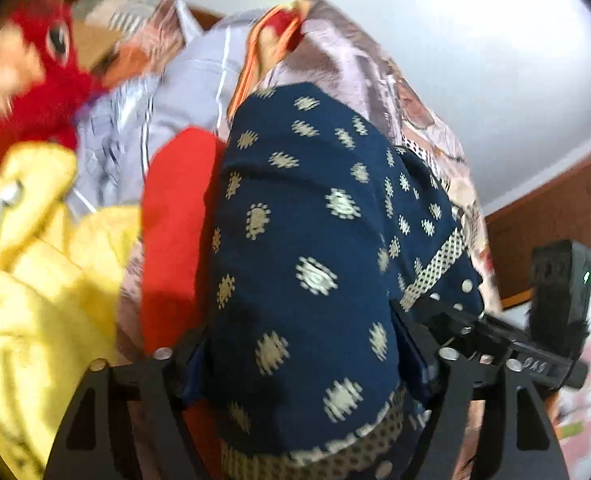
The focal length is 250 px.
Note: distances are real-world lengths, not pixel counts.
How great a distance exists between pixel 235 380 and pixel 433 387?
0.064 meters

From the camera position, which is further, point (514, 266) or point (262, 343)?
point (514, 266)

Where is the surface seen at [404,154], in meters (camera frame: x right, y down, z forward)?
(0.077, -0.062, 0.158)

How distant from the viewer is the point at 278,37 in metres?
0.208

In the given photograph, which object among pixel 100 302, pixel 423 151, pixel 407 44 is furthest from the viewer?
pixel 407 44

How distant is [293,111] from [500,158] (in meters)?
2.050

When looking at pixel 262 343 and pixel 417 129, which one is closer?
pixel 262 343

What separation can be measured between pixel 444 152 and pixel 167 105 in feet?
1.872

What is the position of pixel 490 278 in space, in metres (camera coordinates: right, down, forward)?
(0.503, 0.102, 0.491)

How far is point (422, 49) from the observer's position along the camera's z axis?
82.5 cm

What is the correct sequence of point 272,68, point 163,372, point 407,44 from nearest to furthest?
point 163,372, point 272,68, point 407,44

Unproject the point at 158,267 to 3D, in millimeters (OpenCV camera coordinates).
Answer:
(-66, 13, 105)

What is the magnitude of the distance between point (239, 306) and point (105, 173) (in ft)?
0.601

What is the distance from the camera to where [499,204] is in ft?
5.483

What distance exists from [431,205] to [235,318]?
145 mm

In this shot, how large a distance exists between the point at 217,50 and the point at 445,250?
0.917 ft

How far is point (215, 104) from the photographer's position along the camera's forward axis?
0.196 metres

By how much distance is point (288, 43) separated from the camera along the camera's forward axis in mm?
208

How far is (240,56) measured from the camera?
8.07 inches

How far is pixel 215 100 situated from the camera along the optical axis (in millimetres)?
196

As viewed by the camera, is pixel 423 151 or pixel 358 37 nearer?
pixel 358 37

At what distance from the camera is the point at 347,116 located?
0.117 m

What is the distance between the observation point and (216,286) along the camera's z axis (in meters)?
0.085
